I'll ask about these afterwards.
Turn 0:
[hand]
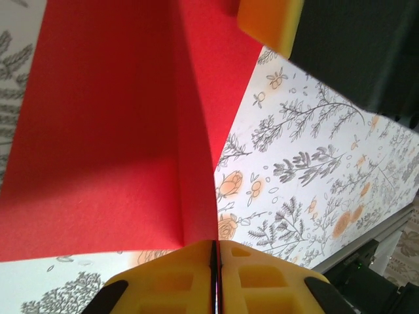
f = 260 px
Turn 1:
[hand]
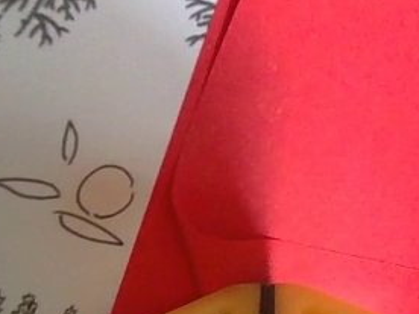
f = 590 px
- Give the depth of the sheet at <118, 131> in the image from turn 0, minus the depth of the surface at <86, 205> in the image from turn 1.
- 3.4 centimeters.
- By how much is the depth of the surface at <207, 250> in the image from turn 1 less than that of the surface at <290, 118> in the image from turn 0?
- 9.2 centimeters.
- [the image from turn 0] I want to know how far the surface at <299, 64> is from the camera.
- 8.9 centimeters.
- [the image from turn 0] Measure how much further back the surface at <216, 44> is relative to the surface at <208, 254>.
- 4.5 centimeters.
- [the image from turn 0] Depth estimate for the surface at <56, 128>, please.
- 9.4 centimeters.
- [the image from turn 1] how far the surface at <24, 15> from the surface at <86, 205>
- 2.4 centimeters.
